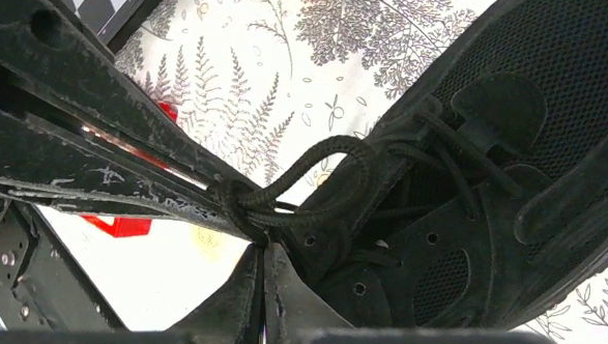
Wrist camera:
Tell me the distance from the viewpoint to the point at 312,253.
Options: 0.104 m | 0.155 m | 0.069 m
0.155 m
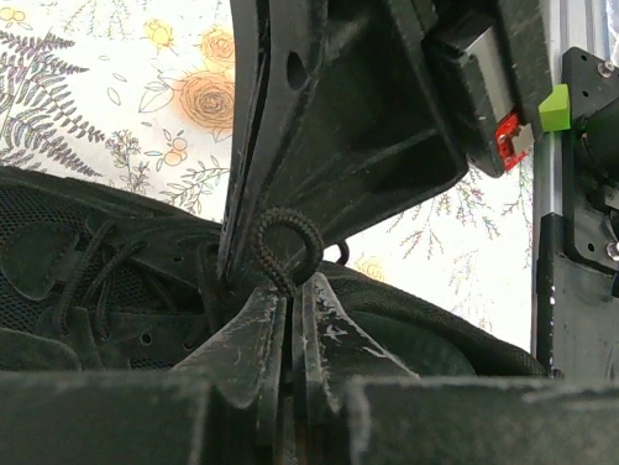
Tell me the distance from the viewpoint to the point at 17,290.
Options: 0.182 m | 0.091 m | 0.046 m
0.182 m
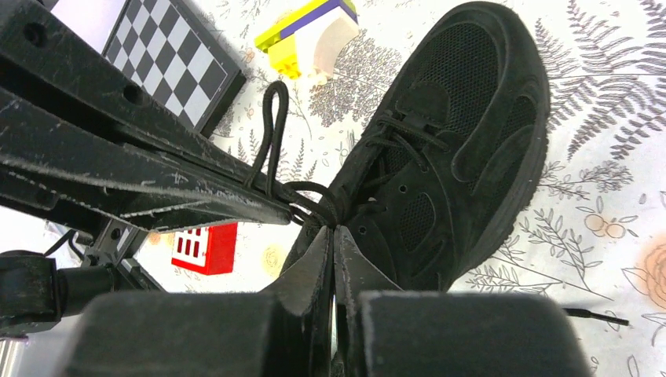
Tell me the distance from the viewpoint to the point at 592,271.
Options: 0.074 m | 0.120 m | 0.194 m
0.194 m
